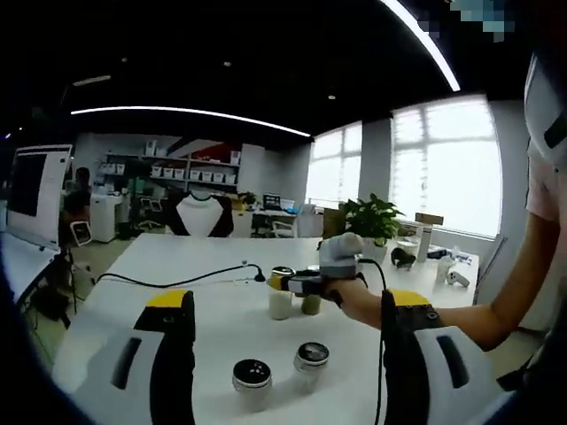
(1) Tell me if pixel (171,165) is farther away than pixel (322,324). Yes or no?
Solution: Yes.
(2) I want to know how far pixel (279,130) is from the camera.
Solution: ~4.96 m.
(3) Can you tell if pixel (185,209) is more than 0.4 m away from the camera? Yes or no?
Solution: Yes.
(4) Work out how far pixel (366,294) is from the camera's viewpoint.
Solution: ~0.25 m.
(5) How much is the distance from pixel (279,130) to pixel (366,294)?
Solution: ~5.30 m.
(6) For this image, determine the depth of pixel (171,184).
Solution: ~4.16 m.
